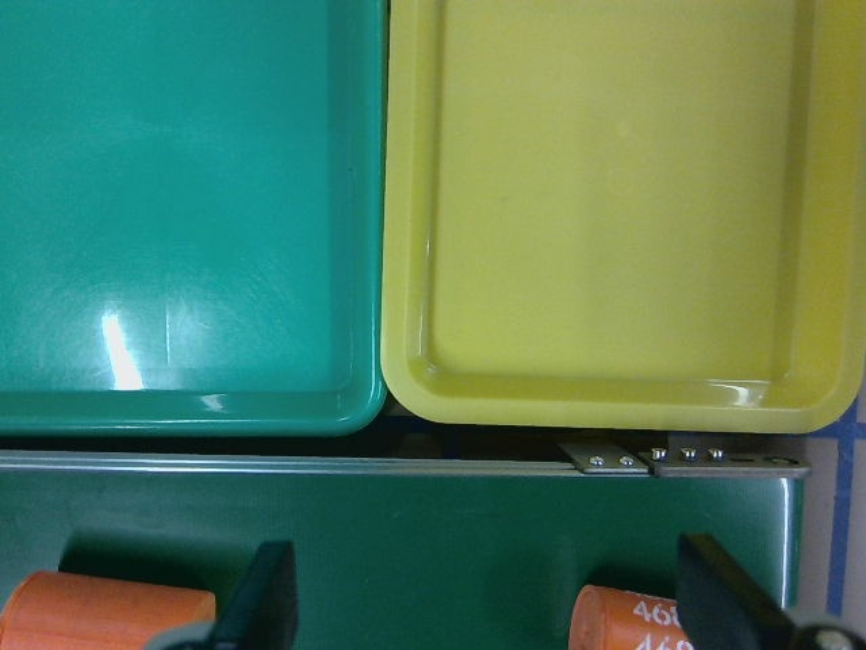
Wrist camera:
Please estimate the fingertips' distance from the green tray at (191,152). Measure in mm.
Close to 286 mm.
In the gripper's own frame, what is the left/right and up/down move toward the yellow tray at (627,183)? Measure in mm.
The in-plane displacement from the gripper axis to the yellow tray at (627,183) amounts to 96 mm to the right and 116 mm up.
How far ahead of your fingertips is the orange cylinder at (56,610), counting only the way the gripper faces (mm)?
106 mm ahead.
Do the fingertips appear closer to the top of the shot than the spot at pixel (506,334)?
No.
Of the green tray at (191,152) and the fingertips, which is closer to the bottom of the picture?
The fingertips are nearer the bottom of the picture than the green tray at (191,152).
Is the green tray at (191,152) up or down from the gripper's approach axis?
To aim directly at the green tray at (191,152), the end effector must shift, in its own frame, up.
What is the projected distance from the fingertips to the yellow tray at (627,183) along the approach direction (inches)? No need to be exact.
8 in.
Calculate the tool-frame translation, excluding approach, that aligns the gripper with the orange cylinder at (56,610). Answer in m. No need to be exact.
You'd move 0.18 m to the left and 0.08 m down.
